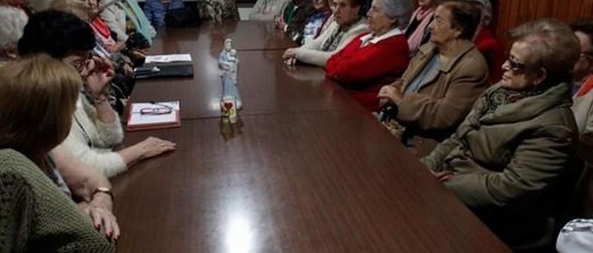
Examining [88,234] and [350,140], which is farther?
[350,140]

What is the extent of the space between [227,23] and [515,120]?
3.85 meters

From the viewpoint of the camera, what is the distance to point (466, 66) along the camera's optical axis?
237 cm

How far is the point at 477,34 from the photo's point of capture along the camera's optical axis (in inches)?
123

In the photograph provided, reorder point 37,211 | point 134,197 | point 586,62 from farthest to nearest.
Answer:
point 586,62 > point 134,197 > point 37,211

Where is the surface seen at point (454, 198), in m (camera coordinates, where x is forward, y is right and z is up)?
(1.47, 0.44, -0.20)

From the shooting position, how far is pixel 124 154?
1.71 meters

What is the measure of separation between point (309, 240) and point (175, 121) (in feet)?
3.32

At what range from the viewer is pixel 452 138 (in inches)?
84.5

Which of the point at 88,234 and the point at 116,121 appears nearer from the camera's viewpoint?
the point at 88,234

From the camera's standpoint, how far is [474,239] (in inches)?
50.0

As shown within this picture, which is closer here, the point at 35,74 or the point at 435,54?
the point at 35,74

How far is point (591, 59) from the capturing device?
2204 mm

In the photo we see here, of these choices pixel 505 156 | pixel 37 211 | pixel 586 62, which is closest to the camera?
pixel 37 211

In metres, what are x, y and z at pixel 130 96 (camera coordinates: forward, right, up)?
(2.49, -0.77, 0.14)

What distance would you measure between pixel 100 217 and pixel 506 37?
9.69 feet

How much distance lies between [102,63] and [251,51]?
1705 mm

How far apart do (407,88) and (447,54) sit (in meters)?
0.28

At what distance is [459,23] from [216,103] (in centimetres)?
116

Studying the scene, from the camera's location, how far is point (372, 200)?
1463mm

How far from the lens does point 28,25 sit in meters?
1.84

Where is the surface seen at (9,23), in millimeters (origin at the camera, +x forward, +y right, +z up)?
(2179, -1166, 419)

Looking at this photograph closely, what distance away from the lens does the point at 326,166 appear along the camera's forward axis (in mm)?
1691
